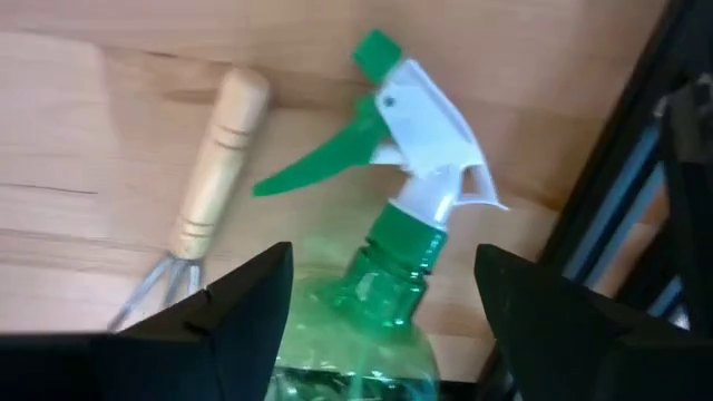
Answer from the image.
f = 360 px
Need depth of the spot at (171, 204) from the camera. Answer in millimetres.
170 millimetres
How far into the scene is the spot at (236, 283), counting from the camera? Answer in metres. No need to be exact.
0.08 metres
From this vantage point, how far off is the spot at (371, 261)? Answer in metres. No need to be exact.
0.14 metres
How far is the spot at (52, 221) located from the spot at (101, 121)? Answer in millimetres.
64 millimetres
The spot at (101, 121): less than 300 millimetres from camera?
yep
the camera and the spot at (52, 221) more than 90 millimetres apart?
yep
